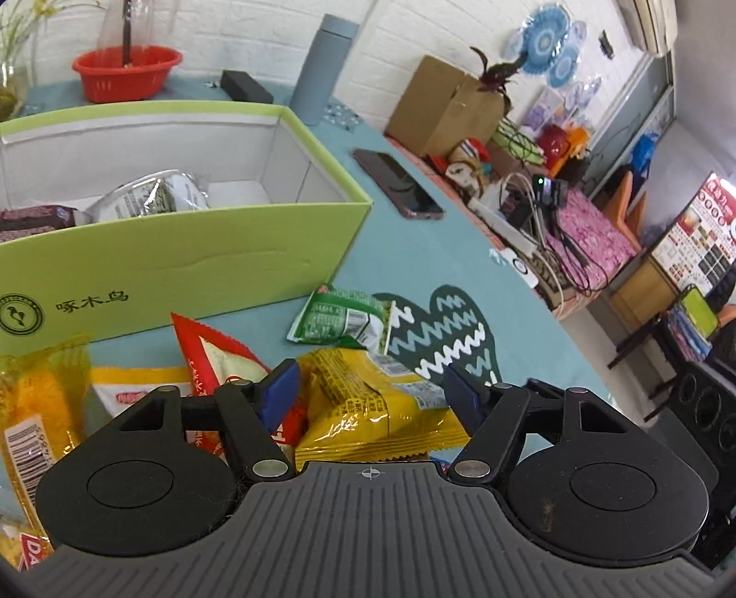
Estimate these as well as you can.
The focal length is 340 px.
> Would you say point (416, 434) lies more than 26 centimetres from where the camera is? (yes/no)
No
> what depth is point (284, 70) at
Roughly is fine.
60 centimetres
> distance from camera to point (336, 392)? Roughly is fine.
15 centimetres
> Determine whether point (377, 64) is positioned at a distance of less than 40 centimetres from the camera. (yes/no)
No
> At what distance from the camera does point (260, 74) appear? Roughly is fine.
57 centimetres
